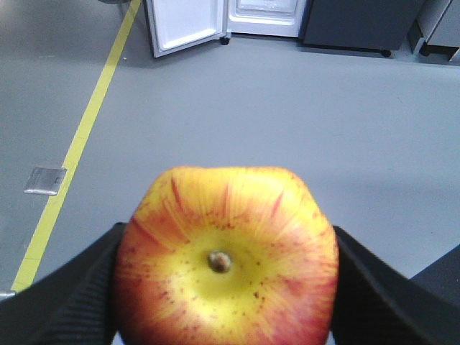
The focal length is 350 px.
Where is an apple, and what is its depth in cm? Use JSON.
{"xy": [227, 255], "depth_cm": 10.0}
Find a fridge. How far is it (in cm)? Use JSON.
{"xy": [180, 24], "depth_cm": 156.8}
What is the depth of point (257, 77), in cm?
165.2
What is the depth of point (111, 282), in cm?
9.9
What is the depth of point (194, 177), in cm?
10.5
